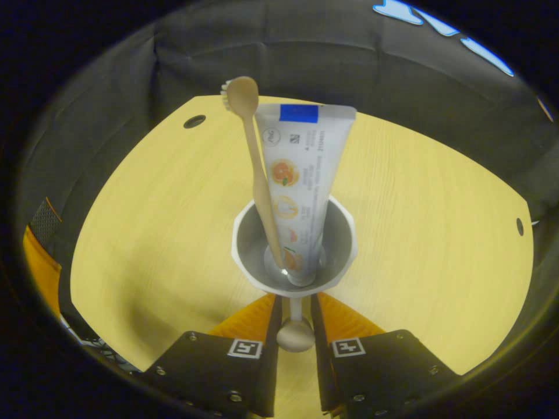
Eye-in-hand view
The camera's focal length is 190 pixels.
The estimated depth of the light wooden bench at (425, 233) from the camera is 20.1 centimetres.
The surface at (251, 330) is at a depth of 8.3 centimetres.
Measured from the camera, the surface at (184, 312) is 18.2 centimetres away.
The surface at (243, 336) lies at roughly 7.7 centimetres from the camera.
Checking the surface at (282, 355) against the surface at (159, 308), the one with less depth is the surface at (282, 355).
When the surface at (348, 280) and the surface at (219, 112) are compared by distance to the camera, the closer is the surface at (348, 280).
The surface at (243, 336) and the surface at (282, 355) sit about 13.5 centimetres from each other.
